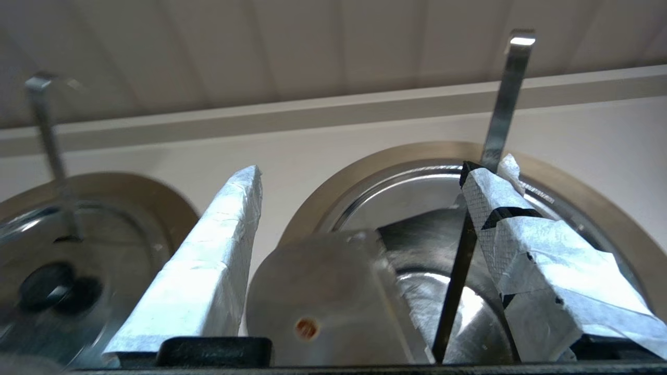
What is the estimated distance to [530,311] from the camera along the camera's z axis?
77 millimetres

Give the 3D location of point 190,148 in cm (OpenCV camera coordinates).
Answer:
(-16.5, -4.5, 38.1)

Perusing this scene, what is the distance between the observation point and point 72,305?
24.8 cm

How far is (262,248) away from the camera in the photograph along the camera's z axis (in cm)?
30.9

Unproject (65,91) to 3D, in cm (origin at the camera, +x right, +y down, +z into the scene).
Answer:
(-31.3, -11.3, 38.5)

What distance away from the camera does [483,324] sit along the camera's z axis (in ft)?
0.780

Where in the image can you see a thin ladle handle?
[507,94]

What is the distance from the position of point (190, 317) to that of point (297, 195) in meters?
0.266

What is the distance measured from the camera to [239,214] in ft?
0.318

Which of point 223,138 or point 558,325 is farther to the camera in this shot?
point 223,138

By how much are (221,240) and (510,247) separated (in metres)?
0.074

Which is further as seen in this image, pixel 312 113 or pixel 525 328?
pixel 312 113

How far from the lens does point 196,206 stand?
33.0 centimetres

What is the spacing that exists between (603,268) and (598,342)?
21 mm

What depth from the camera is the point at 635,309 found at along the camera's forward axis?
0.063 metres

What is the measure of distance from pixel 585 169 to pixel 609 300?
310 millimetres

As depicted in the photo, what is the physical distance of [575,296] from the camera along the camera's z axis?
65 millimetres

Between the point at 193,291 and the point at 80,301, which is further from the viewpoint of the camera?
the point at 80,301
